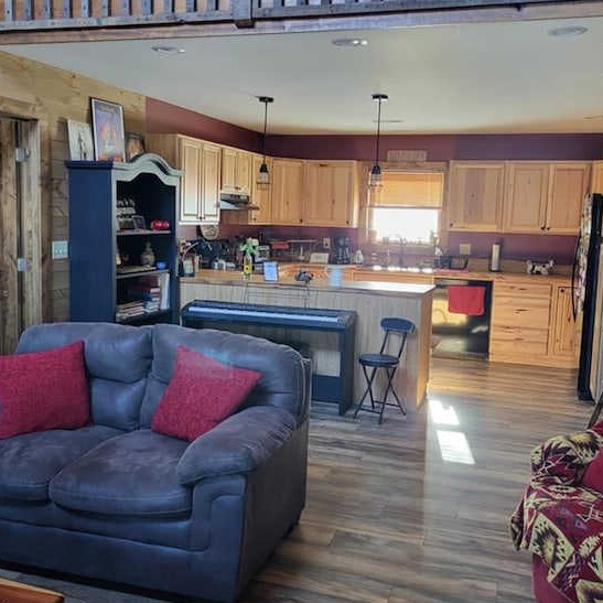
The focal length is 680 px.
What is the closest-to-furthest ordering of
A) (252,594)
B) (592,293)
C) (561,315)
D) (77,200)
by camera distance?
(252,594) < (77,200) < (592,293) < (561,315)

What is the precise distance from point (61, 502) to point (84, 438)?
48cm

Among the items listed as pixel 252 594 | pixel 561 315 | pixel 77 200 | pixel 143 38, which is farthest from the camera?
pixel 561 315

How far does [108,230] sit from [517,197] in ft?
15.7

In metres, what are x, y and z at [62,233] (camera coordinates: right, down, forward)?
(-1.80, -0.51, 5.09)

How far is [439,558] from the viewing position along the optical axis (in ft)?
10.0

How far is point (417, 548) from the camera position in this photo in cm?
315

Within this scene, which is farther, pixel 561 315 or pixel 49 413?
pixel 561 315

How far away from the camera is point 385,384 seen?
545 centimetres

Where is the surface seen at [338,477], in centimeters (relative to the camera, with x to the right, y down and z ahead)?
(22, 104, 398)

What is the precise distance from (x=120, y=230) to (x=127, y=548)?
317cm

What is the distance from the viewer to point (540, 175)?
7605mm

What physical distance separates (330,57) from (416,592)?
10.4 feet

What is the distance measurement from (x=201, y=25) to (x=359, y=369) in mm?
2883

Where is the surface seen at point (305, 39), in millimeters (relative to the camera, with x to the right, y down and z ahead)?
(25, -1501, 3887)

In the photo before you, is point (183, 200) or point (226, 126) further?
point (226, 126)

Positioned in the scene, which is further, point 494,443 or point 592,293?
point 592,293

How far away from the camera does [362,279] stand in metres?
7.87

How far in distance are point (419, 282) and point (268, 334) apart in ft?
8.23

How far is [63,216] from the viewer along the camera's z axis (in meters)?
5.08

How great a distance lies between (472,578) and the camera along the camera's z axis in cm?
290

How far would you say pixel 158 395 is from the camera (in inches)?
130

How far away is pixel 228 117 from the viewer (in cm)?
733
